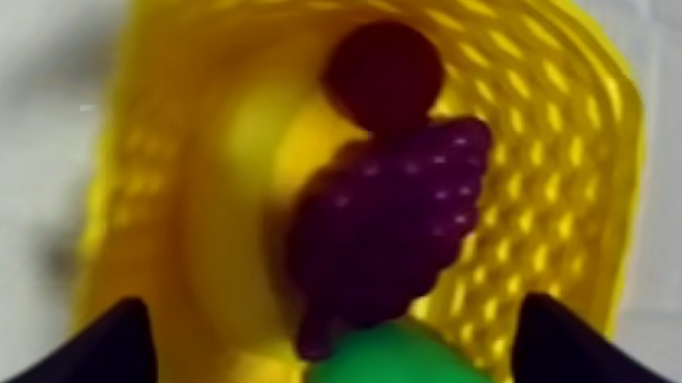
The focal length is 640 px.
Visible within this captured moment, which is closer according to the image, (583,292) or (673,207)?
(583,292)

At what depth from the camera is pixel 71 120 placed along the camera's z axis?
25.8cm

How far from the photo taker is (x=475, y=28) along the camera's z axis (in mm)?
244

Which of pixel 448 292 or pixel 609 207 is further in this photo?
pixel 448 292

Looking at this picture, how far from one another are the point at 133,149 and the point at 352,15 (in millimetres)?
116

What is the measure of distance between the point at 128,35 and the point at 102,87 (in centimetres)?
11.2

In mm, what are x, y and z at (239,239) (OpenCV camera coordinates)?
(-44, 21, 274)

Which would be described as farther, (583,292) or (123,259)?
(583,292)

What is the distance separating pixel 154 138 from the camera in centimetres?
20.7

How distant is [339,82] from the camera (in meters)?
0.255

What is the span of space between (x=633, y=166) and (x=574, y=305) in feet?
0.192

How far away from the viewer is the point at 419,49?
0.247 meters

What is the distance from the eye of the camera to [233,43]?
246 mm

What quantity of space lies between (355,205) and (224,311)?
3.12 inches

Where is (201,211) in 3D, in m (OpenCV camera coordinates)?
(-0.059, 0.009, 0.267)

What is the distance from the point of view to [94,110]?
0.260m

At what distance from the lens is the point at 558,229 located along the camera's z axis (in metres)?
0.246

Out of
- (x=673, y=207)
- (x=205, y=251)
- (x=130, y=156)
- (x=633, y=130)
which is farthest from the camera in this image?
(x=673, y=207)

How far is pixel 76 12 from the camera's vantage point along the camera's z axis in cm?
25.6

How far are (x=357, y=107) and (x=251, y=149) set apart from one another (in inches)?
2.06

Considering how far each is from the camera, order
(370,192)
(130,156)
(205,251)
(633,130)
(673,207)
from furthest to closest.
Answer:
(673,207) → (205,251) → (370,192) → (633,130) → (130,156)

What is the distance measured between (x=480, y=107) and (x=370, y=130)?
5.9 cm

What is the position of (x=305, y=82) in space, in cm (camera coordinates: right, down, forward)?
(-1.6, -4.8, 27.8)
